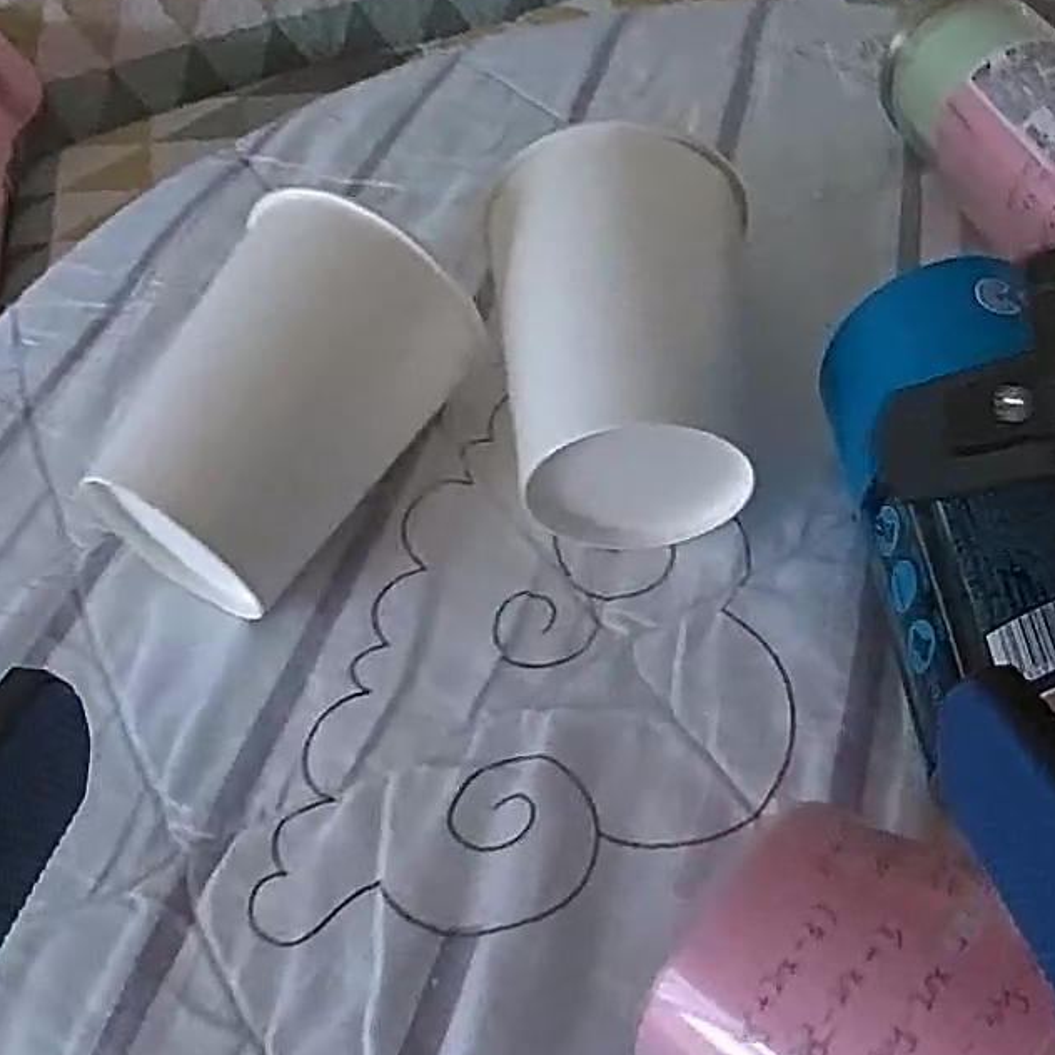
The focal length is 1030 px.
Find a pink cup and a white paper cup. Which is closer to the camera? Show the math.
Pink cup: at (848, 1009), depth ≈ 11.9 cm
White paper cup: at (329, 339), depth ≈ 23.4 cm
Compare the depths: 11.9 < 23.4
Closer to the camera: pink cup
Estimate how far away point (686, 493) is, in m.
0.232
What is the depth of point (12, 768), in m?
0.088
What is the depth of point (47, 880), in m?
0.194
